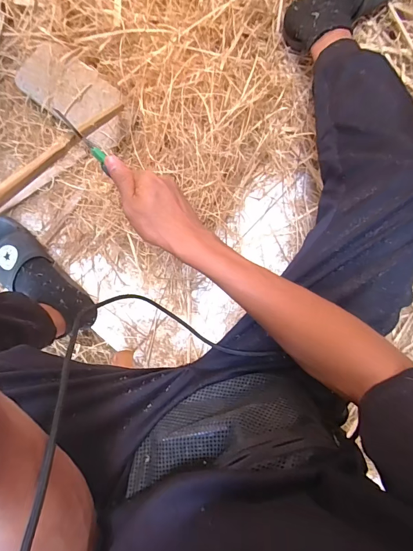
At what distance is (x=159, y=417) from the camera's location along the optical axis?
1.202 ft

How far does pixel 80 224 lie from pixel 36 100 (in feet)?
0.78

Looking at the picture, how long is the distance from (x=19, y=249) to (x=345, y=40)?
666 mm

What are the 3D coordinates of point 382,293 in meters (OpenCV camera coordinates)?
(0.209, 0.021, 0.405)

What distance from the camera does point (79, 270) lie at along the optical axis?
0.69 metres

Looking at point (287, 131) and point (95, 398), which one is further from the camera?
point (287, 131)

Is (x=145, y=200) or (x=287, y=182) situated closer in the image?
(x=145, y=200)

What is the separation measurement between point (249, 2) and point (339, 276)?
616 mm

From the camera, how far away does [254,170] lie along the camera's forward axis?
2.385ft

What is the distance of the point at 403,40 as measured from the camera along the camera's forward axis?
0.71 m

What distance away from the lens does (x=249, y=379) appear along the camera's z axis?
383mm

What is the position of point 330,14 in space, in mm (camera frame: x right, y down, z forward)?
(215, -452, 590)

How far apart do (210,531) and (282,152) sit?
0.67m

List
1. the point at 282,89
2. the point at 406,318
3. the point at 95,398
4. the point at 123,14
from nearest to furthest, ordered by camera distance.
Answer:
the point at 95,398, the point at 123,14, the point at 282,89, the point at 406,318

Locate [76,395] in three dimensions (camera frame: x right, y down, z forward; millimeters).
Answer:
(-128, 118, 334)

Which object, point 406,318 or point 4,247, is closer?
point 4,247

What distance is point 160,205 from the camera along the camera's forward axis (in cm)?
36.5

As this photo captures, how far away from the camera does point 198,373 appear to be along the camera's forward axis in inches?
15.98

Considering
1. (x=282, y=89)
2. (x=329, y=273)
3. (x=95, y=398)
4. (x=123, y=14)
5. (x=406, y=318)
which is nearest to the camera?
(x=95, y=398)

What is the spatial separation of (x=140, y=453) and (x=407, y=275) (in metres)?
0.37

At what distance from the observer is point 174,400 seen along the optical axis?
0.38m

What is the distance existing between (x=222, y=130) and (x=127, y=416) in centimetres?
49.0

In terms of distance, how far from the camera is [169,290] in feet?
2.34
